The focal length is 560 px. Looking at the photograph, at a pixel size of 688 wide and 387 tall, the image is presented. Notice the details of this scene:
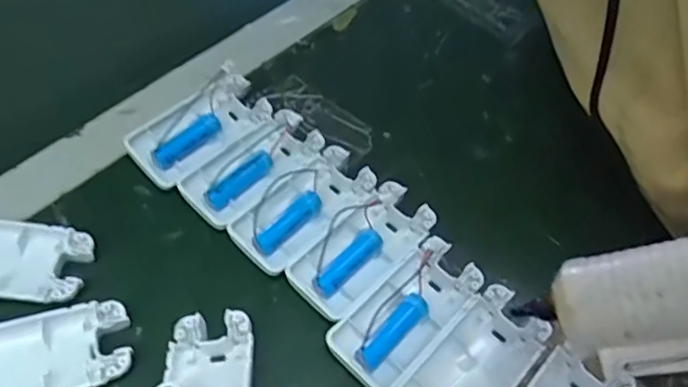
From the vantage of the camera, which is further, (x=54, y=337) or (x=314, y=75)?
(x=314, y=75)

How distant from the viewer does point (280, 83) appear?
421mm

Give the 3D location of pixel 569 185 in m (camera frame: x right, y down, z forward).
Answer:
(0.152, -0.005, 0.378)

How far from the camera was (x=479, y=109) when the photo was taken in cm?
41.9

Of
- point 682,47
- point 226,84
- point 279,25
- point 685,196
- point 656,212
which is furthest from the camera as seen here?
point 279,25

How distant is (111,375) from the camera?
28.9 cm

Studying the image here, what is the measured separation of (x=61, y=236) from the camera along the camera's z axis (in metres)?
0.33

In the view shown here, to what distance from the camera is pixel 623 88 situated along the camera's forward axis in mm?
325

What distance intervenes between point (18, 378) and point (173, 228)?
0.11m

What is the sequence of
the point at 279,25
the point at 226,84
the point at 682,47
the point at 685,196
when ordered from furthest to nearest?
1. the point at 279,25
2. the point at 226,84
3. the point at 685,196
4. the point at 682,47

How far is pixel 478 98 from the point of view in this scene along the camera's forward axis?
426 millimetres

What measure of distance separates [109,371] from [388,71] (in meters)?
0.29

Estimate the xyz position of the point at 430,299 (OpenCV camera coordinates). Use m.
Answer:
(0.052, 0.064, 0.338)

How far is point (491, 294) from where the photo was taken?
1.078ft

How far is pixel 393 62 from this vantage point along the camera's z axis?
0.44m

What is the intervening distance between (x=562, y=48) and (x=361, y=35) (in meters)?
0.15

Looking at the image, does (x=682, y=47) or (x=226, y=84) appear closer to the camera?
(x=682, y=47)

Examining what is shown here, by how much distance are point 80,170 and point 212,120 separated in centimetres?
9.7

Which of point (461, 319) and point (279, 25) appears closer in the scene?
point (461, 319)

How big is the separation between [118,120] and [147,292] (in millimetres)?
131

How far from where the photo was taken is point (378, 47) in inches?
17.62

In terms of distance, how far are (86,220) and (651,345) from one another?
31.1 cm

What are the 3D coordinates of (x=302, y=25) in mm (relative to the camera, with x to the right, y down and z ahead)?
(-34, -137, 456)
